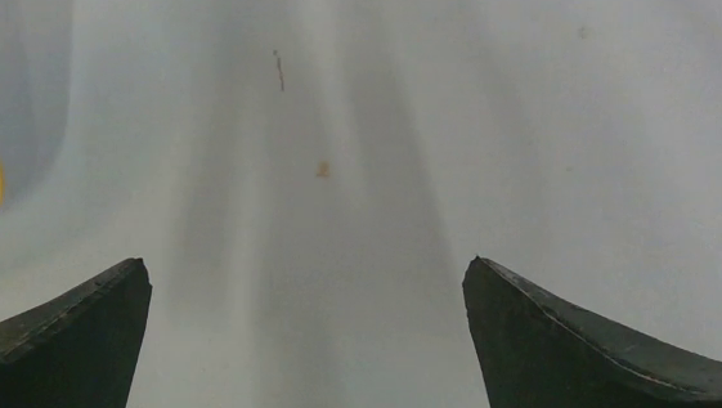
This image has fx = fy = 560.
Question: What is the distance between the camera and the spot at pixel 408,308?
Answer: ~20.7cm

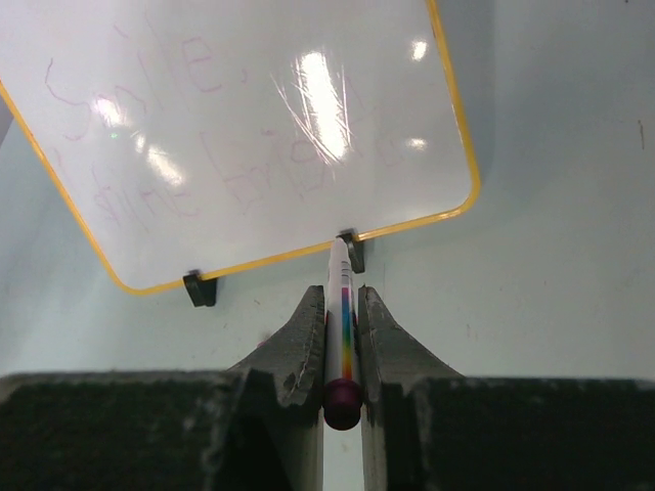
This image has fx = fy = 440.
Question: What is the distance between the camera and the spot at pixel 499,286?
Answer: ~31.9cm

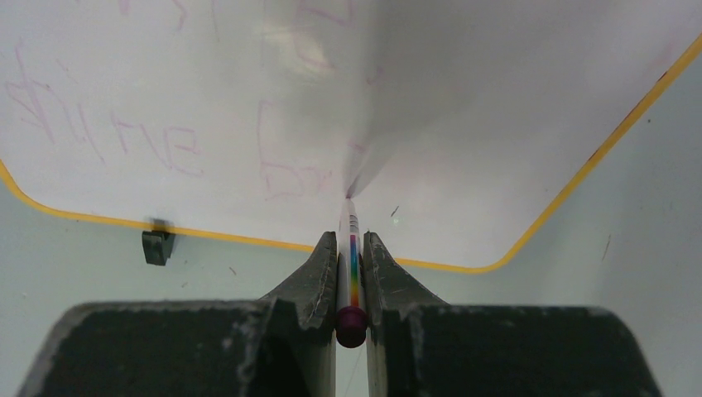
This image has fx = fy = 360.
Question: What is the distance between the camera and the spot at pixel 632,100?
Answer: ~18.0cm

